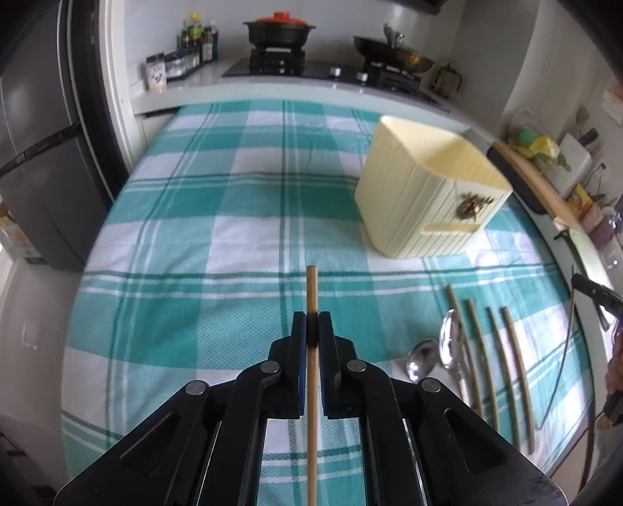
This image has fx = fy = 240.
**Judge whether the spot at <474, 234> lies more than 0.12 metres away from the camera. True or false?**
True.

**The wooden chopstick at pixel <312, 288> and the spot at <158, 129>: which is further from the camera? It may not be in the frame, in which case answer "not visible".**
The spot at <158, 129>.

